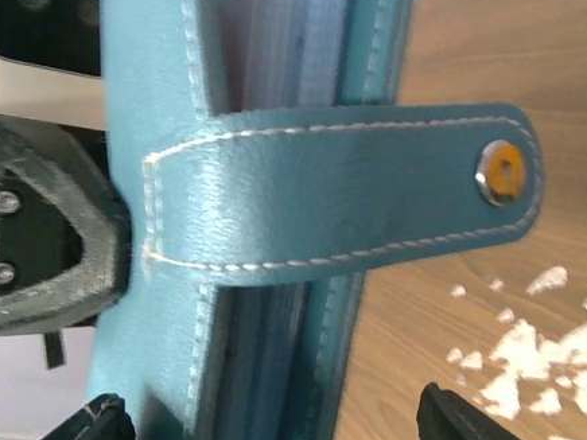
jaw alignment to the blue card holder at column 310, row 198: 0.1 inches to the right, then 1.9 inches up
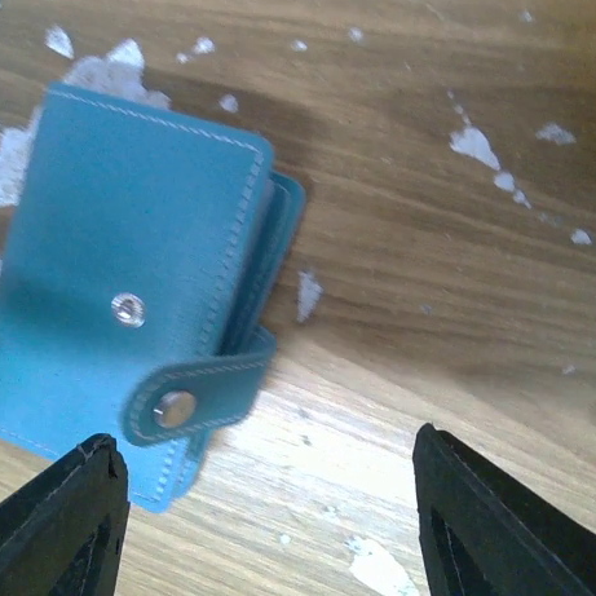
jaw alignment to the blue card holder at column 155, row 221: 1.2 inches to the left, then 1.2 inches up
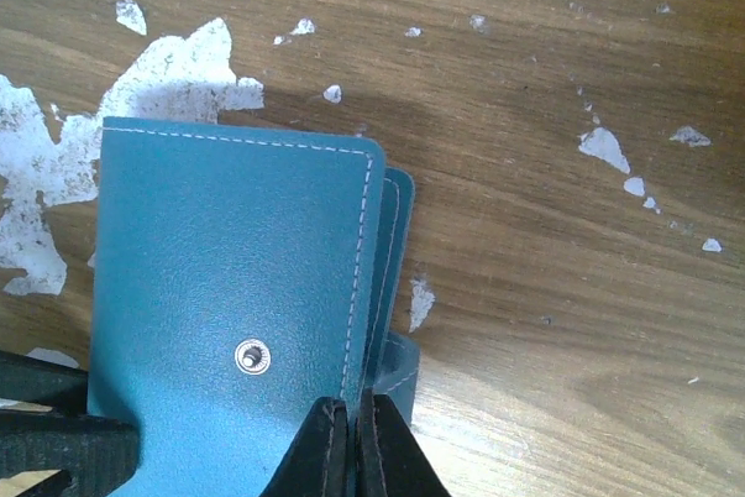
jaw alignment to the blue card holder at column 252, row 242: 0.9 inches to the left, then 1.0 inches up
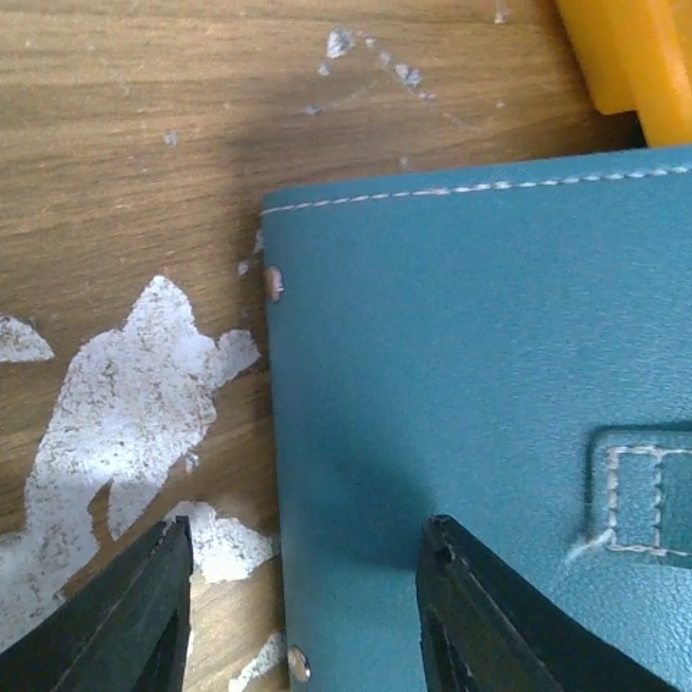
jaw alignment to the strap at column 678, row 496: 2.1 inches to the right, then 0.7 inches up
